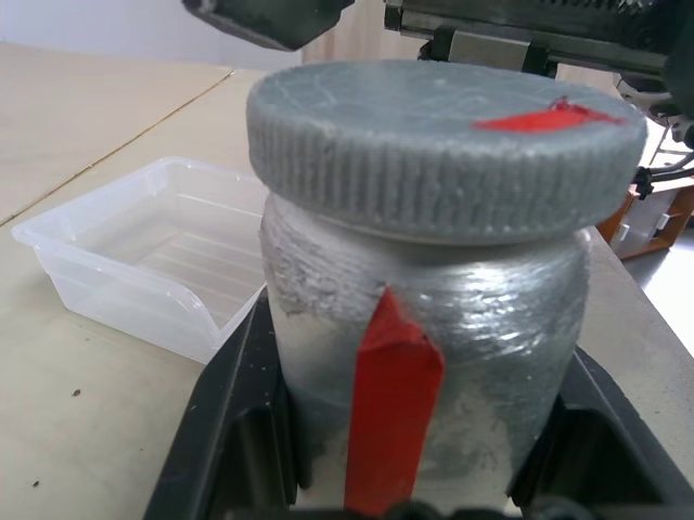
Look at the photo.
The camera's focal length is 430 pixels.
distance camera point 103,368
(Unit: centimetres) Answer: Looks like 15.9 cm.
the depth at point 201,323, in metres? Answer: The depth is 0.144 m.
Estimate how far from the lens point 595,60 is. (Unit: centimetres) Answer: Roughly 8.3 cm.
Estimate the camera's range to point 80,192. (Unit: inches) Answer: That's 10.8 in.
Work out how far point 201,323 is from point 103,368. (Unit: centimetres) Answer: Around 4.9 cm.
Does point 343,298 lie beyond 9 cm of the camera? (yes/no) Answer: no
